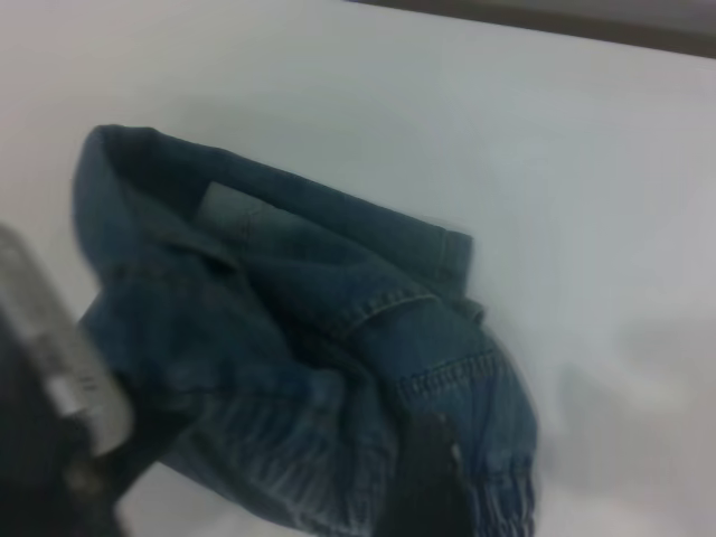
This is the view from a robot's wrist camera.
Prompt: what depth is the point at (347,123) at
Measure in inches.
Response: 17.9 in

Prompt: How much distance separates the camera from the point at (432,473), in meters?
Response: 0.099 m

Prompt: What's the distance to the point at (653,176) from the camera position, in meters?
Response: 0.400 m

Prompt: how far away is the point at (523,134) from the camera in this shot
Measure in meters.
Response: 0.423 m

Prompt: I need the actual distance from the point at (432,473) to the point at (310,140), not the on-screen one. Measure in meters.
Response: 0.381 m

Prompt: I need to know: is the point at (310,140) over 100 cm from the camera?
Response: Nope

